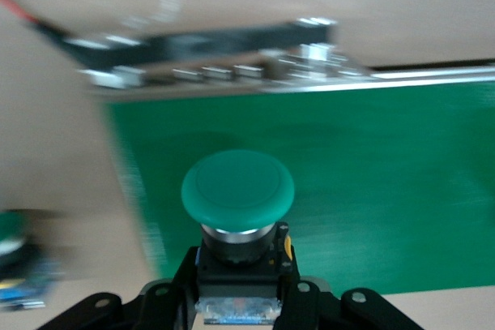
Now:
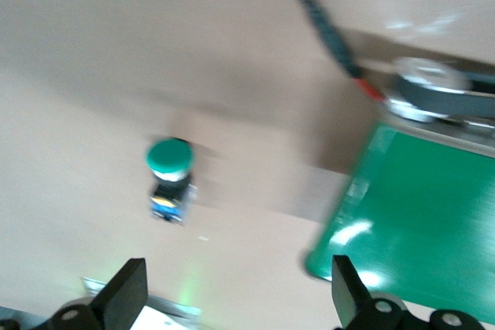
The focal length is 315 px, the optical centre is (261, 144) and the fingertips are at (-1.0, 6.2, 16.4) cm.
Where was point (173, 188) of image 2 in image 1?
[4, 266]
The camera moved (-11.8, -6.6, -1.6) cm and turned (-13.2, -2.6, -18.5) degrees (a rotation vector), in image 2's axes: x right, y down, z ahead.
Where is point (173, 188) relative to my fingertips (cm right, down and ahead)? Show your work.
In image 1: (4, 266)
Lens distortion: small
Corrected for the turn = (4, 266) rotated by (13.2, 2.6, 18.5) degrees = (22, 108)
Disparity in x = 22 - 173 = -151 px
Pixels from centre = 22 - 261 = -239 px
Depth = (focal length × move right - pixels from centre × move ahead) / disparity = (315 × (-11.8) - (-239) × (-1.6)) / (-151) = (-3717 - 382.4) / (-151) = -4099.4 / (-151) = 27.1 cm
Right of the camera = (x - centre x) × depth / focal length = (173 - 261) × 27.1 / 315 = -7.6 cm
Down from the camera = (y - centre y) × depth / focal length = (188 - 144) × 27.1 / 315 = 3.8 cm
Offset = (right, down, depth) - fingertips = (-7.6, 3.8, 27.1) - (-1.0, 6.2, 16.4) = (-6.6, -2.4, 10.7) cm
Would closing now pinch that exact spot? no
